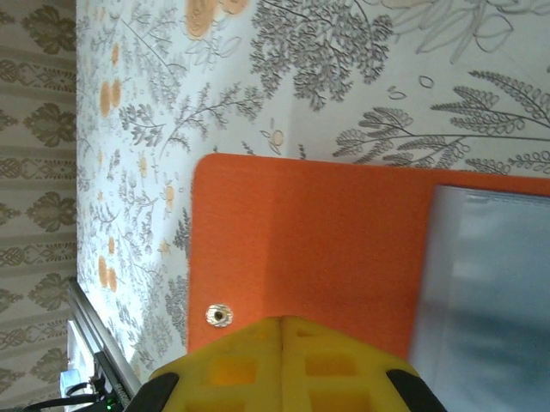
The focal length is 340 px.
Seen from the camera, which is farther off, the grey-blue pocket at pixel (481, 292) or the card holder at pixel (319, 232)? the card holder
Can you tell if the spot at (250, 81) is more than 380 mm away from the camera? Write 1 for yes and 0 for no. 0
the camera and the spot at (4, 108) less than 240 mm apart? Write 1 for yes and 0 for no. 0
between the spot at (469, 359) and the spot at (412, 82) which is further from camera the spot at (412, 82)
the spot at (424, 343) vs the spot at (58, 81), which is further away the spot at (58, 81)
What's the camera's distance to the spot at (521, 354)? 82 mm
